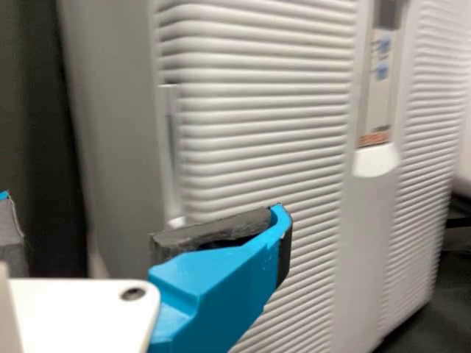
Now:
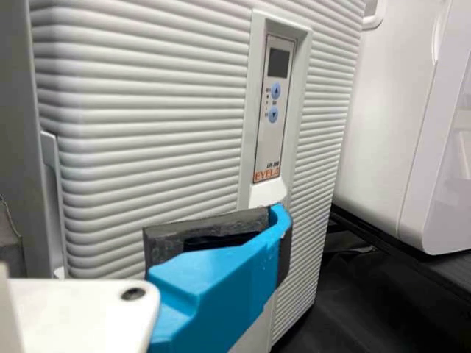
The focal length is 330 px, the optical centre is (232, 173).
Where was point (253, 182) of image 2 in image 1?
[361, 145]
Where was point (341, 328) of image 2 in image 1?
[462, 329]
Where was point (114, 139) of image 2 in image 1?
[225, 84]
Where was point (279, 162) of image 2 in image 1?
[388, 127]
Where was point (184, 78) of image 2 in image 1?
[291, 23]
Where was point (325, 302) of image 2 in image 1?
[441, 301]
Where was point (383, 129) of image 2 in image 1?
out of view
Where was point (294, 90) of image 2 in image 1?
[405, 42]
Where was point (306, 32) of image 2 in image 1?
out of view
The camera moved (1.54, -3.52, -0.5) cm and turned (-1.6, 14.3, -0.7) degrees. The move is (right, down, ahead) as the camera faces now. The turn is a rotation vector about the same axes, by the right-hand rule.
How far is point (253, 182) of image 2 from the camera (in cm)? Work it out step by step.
In image 1: (361, 145)
Lens distortion: small
Corrected for the turn = (361, 145) rotated by (1.6, -14.3, 0.7) degrees = (273, 139)
Parallax in y = 139 - 182 = -43 px
Pixels from centre = 139 - 173 = -34 px
Depth = (focal length · move down - pixels from centre · move ahead) / parallax = (330 · (-3.52) - (-34) · (-0.5)) / (-43) = (-1161.6 - 17) / (-43) = -1178.6 / (-43) = 27.4 cm
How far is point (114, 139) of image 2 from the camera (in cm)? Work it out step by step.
In image 1: (225, 84)
Lens distortion: small
Corrected for the turn = (225, 84) rotated by (1.6, -14.3, 0.7) degrees = (141, 70)
Parallax in y = 70 - 139 = -69 px
Pixels from centre = 70 - 173 = -103 px
Depth = (focal length · move down - pixels from centre · move ahead) / parallax = (330 · (-3.52) - (-103) · (-0.5)) / (-69) = (-1161.6 - 51.5) / (-69) = -1213.1 / (-69) = 17.6 cm
